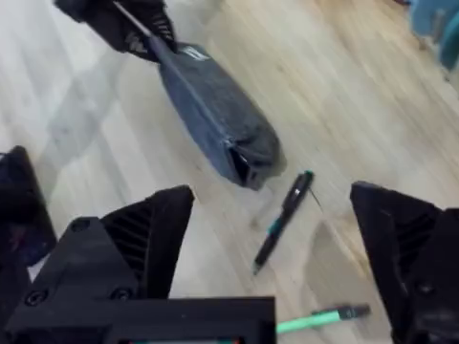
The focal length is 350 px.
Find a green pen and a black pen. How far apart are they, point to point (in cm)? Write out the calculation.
Green pen: at (323, 316), depth ≈ 38.4 cm
Black pen: at (283, 219), depth ≈ 42.2 cm
Difference across the image ≈ 11.0 cm
Depth difference = 42.2 − 38.4 = 3.8 cm
Total distance = √(difference across the image² + depth difference²) = √(11.0² + 3.8²) = 11.6 cm
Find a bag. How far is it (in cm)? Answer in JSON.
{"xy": [214, 120], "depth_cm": 38.8}
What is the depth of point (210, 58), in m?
0.474
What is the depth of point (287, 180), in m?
0.436
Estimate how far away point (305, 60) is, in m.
0.457
